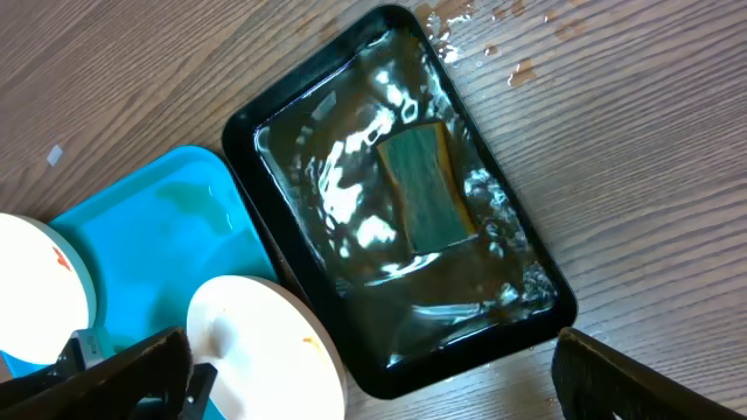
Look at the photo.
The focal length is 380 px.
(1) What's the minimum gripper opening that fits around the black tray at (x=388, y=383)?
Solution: Roughly 20.5 centimetres
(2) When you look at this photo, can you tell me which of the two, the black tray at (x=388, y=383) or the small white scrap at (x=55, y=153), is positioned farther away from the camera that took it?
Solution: The small white scrap
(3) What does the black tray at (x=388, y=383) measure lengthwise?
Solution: Roughly 29.2 centimetres
